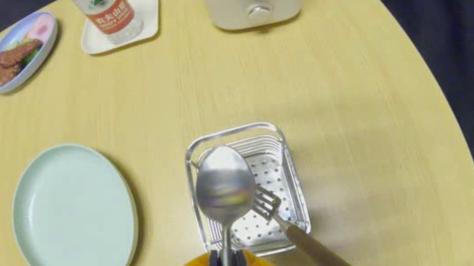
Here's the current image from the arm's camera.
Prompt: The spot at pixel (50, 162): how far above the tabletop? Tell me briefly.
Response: Its height is 18 mm.

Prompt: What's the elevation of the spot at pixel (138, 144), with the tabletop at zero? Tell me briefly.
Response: It's 0 mm up.

